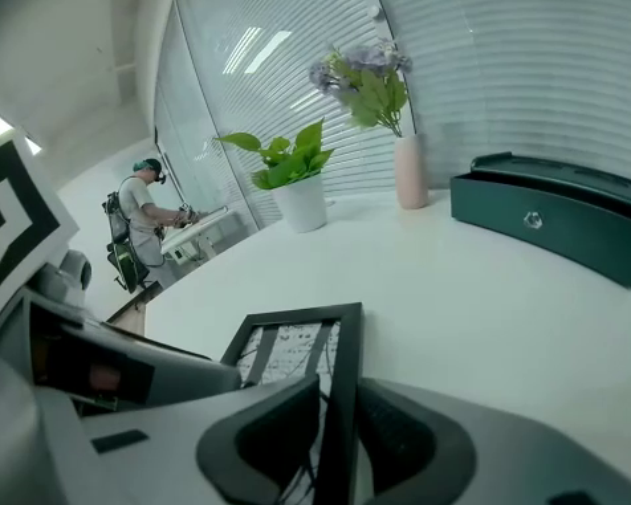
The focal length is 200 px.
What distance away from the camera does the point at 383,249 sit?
23.9 centimetres

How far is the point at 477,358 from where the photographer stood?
8.5 centimetres

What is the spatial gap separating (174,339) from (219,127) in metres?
1.239

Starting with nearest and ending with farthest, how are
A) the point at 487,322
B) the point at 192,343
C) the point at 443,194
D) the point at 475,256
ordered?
the point at 487,322 < the point at 475,256 < the point at 192,343 < the point at 443,194

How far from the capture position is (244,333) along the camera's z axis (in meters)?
0.160

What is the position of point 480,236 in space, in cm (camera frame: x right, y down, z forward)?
(19.3, -2.5, 19.1)

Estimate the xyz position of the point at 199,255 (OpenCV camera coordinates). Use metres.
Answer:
(-1.321, 0.003, 2.189)

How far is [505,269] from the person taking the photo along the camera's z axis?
134 mm

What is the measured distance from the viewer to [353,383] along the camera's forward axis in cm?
10.3

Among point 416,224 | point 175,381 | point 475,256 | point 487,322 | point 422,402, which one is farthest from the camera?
point 416,224

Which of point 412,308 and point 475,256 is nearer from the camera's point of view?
point 412,308

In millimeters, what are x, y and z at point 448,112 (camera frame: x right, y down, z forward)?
(263, -308, 329)

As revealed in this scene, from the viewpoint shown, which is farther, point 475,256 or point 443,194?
point 443,194

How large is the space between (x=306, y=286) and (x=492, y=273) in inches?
7.50

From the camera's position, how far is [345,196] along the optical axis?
0.595m

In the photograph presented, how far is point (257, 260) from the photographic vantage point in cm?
35.7

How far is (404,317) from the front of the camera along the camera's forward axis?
0.137 meters

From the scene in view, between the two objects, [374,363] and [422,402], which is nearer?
[422,402]

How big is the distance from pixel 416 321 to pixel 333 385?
0.248 feet

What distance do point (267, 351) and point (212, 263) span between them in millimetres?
372

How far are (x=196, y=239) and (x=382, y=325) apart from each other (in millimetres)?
1624

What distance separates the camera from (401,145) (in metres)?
0.294

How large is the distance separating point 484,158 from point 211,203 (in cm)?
213.0
